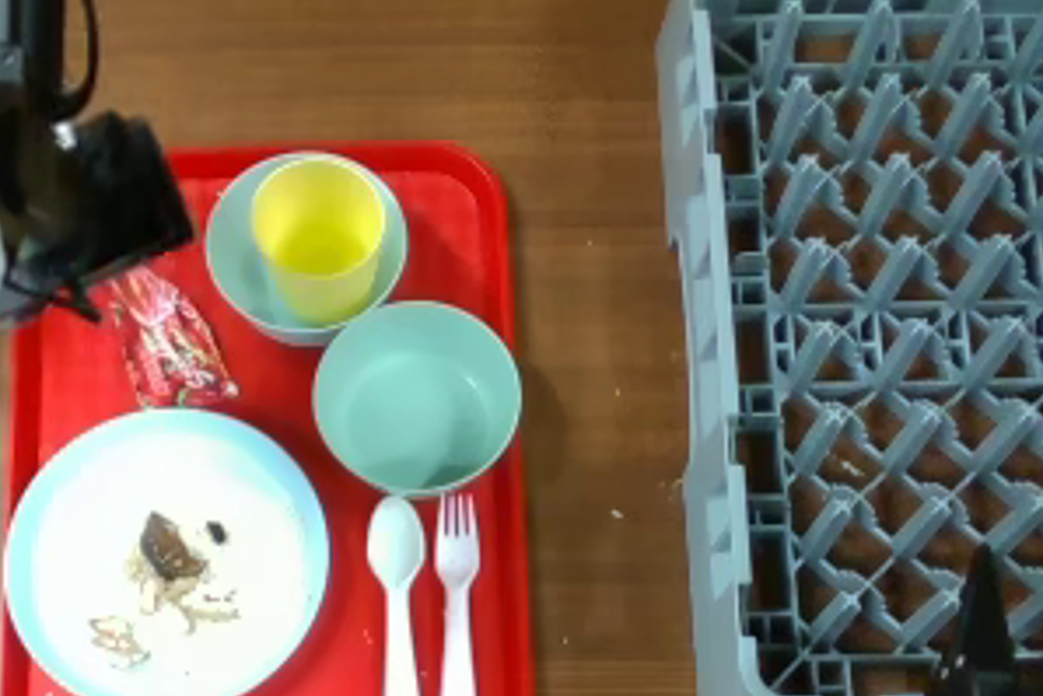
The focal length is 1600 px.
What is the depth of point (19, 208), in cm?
61.1
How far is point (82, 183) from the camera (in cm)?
71.5
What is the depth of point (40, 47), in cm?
66.1
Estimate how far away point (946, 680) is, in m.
0.734
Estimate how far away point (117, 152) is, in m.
0.758
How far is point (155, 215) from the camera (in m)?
0.758
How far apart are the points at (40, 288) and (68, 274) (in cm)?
1.5
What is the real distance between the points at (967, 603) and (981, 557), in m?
0.023
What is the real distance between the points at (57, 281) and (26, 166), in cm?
17.1
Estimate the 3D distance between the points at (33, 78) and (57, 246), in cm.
8.2
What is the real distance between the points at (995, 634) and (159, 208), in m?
0.430
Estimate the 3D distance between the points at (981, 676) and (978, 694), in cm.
0.8
